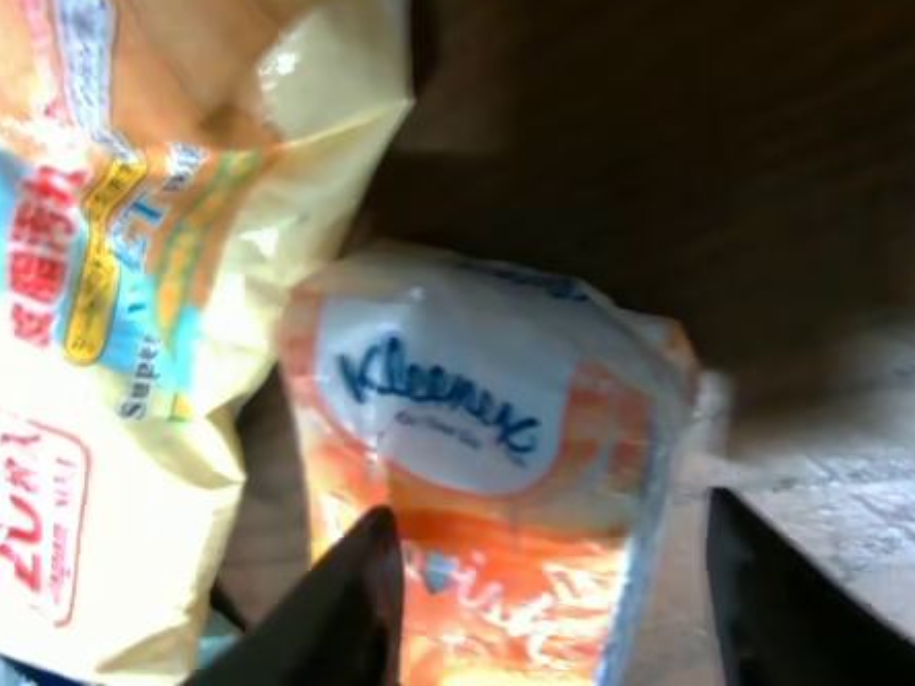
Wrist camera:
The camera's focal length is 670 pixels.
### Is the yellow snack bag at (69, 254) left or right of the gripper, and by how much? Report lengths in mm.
67 millimetres to the left.

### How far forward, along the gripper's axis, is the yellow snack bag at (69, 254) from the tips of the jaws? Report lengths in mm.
Still 18 millimetres.

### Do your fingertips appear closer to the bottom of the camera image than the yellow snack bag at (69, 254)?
Yes.

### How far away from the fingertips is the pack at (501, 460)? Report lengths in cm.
Estimated at 1.9 centimetres.

